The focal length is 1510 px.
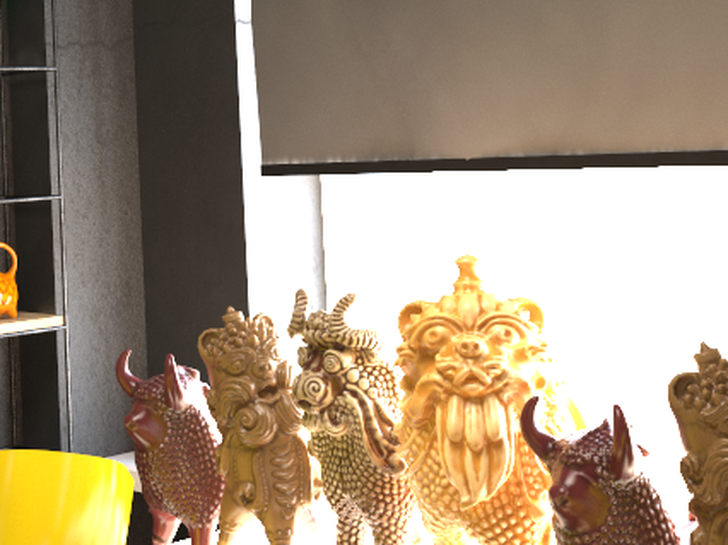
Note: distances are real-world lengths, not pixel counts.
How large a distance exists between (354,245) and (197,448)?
1.18m

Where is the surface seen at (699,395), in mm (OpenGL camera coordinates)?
(484, -173, -2281)

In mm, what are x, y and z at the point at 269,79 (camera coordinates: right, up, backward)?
(-239, 486, -3804)

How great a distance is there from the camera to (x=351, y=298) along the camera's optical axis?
2.79 meters

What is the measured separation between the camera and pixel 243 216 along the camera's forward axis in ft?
12.9

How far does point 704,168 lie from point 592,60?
375 millimetres

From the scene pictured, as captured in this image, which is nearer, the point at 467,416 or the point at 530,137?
the point at 467,416

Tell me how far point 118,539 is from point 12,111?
1.73 meters

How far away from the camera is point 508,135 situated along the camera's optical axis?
3298 mm

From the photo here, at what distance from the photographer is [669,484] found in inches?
136

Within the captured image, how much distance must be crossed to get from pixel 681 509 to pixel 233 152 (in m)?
1.40

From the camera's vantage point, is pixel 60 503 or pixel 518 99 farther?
pixel 518 99

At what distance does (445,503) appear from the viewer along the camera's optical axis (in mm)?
2628

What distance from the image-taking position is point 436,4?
3.35 meters

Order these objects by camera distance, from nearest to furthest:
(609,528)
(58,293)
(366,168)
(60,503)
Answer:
(609,528)
(60,503)
(366,168)
(58,293)

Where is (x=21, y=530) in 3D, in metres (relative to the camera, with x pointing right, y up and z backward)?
(-0.57, -0.42, -2.55)

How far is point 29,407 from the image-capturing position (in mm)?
4153

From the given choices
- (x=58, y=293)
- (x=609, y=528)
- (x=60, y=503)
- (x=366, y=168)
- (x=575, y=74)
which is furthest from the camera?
(x=58, y=293)

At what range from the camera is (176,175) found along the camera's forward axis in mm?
4093

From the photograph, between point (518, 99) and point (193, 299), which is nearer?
point (518, 99)

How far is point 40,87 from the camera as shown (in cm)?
400

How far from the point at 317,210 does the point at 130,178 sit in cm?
54

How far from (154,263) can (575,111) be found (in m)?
1.47
